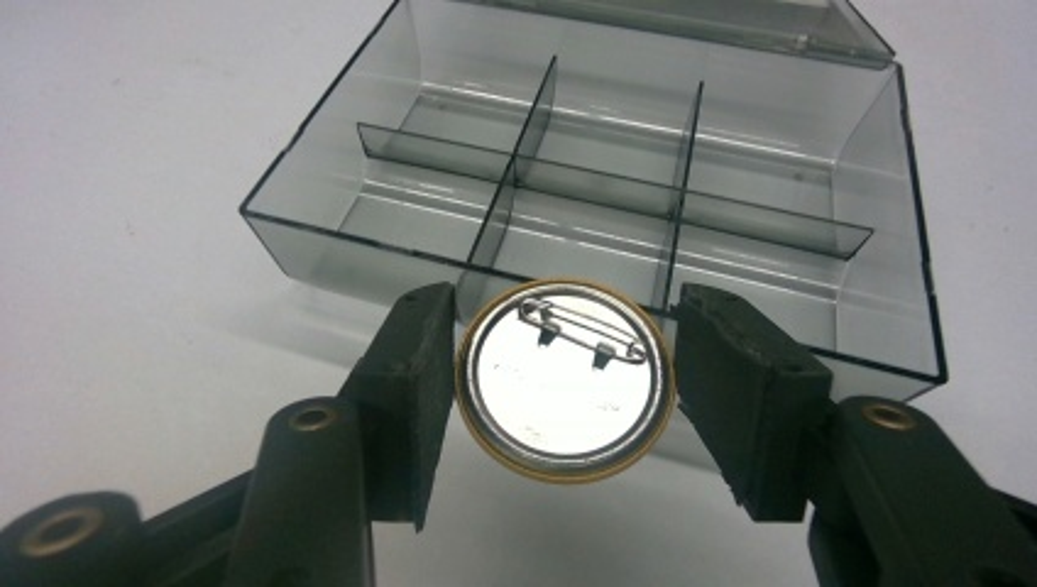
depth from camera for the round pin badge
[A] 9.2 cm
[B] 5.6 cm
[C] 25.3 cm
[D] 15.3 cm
A
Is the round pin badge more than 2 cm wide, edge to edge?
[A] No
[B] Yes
B
